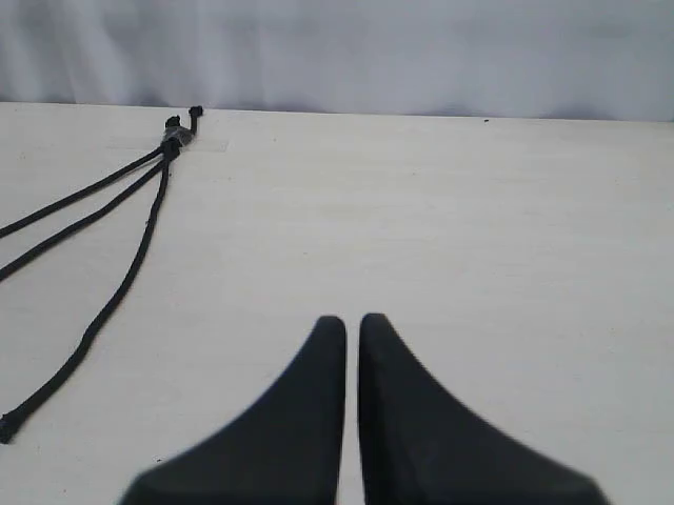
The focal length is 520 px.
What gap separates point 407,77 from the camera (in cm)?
67.0

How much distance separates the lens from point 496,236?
1.545 ft

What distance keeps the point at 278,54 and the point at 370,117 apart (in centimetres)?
14.3

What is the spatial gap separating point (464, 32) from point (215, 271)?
42.5cm

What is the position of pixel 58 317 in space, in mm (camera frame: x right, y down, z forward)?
(-202, 63, 383)

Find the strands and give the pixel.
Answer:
(85,192)

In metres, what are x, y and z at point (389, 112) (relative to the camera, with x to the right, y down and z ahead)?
(0.072, -0.161, 0.700)

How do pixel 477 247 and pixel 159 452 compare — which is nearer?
pixel 159 452

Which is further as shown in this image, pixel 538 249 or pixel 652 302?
pixel 538 249

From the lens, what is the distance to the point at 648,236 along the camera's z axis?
0.473m

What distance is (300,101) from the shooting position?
0.702 m

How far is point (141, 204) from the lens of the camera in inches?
20.07

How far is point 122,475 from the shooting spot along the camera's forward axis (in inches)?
11.20

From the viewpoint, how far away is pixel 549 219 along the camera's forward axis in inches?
19.46

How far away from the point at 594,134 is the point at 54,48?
2.294 ft

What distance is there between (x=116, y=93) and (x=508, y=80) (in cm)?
52.1

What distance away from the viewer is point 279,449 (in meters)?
0.064

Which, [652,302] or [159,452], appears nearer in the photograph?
[159,452]
